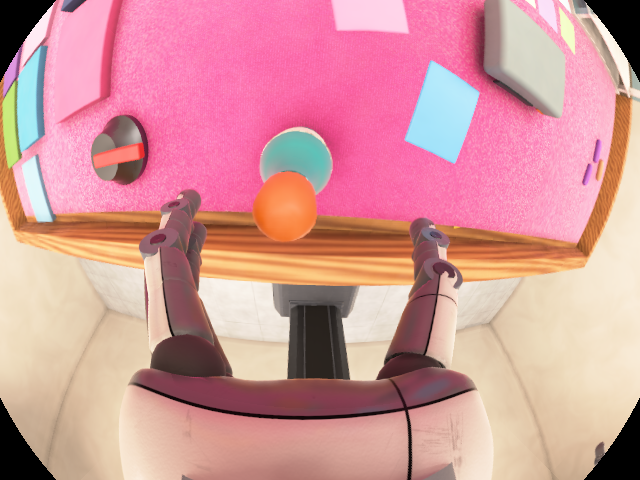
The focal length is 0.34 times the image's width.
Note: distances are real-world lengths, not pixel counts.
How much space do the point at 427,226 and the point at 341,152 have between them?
0.528 ft

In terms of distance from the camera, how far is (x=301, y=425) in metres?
0.02

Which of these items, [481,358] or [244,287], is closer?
[244,287]

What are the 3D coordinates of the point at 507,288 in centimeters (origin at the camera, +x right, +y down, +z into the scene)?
(203.9, 52.7, 166.7)

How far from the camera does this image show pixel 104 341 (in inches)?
50.23

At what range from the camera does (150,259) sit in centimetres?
5.8

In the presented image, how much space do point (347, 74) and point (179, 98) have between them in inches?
8.05

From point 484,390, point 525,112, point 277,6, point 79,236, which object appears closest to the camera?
point 277,6

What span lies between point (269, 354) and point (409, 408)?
1.99m

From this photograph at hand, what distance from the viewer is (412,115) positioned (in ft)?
0.70

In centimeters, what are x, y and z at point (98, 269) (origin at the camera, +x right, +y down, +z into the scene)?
(-216.7, 28.9, 128.4)

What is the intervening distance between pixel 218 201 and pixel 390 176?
23.1cm

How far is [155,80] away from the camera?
0.16 m

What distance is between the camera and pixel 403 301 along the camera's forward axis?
5.138ft

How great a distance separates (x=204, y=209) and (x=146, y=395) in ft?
0.96

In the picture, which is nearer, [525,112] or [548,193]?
[525,112]

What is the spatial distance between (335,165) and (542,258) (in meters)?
0.51

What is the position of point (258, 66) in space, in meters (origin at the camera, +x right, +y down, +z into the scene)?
(-0.069, -0.193, 0.178)

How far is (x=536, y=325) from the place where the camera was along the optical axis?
1284 mm

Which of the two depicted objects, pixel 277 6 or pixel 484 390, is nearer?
pixel 277 6

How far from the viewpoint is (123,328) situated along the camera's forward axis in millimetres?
1498

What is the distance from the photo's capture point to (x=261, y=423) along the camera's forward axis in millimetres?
22

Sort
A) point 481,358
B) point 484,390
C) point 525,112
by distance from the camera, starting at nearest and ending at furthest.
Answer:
point 525,112, point 484,390, point 481,358
